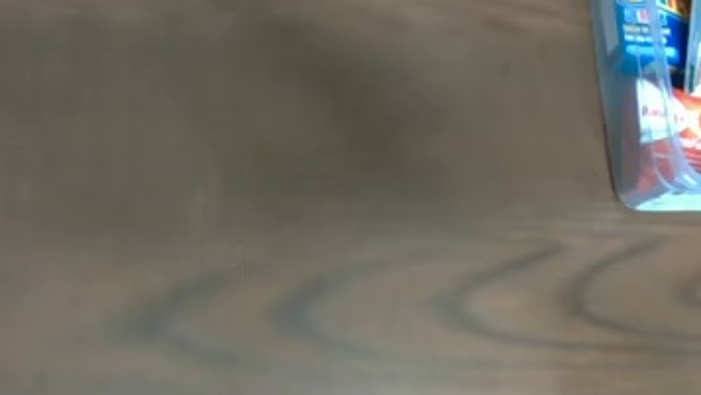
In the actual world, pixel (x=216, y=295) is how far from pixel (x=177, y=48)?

0.182 m

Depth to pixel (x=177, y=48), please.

0.487 m

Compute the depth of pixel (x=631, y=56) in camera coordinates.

0.477 m

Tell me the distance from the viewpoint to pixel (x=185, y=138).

0.466 m

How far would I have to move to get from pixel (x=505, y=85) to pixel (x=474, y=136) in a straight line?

0.053 m

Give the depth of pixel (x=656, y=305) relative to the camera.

0.453 m

